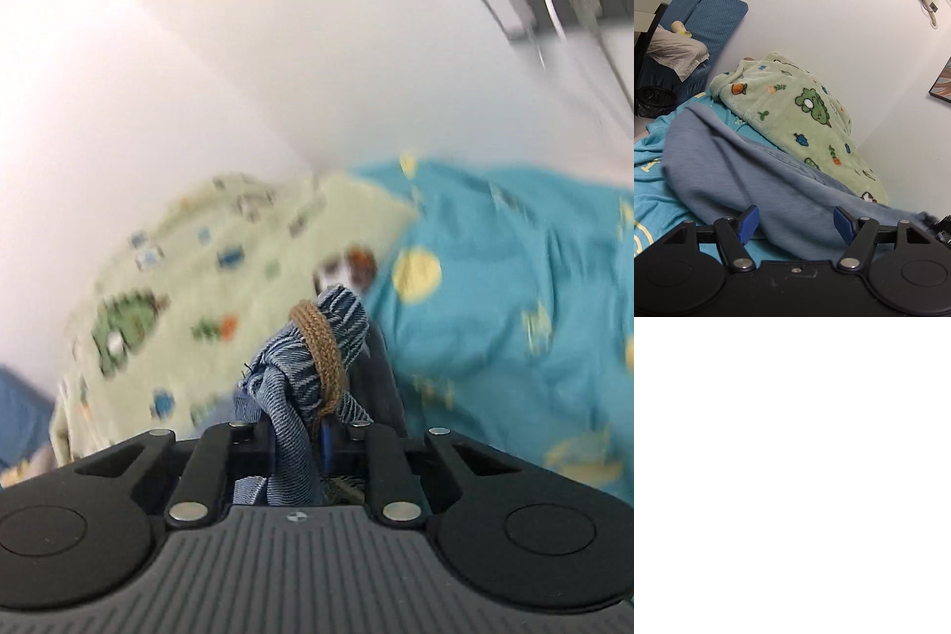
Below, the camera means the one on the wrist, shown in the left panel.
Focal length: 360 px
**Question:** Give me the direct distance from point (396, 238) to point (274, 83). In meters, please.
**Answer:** They're about 0.593 meters apart.

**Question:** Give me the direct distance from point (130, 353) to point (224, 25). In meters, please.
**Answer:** They're about 0.742 meters apart.

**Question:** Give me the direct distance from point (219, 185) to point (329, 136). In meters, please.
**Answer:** They're about 0.340 meters apart.

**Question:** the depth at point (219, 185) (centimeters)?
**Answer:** Depth: 94.9 centimeters.

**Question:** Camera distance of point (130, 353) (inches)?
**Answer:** Looks like 22.8 inches.

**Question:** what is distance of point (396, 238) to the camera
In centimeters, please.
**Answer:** Roughly 44.1 centimeters from the viewpoint.

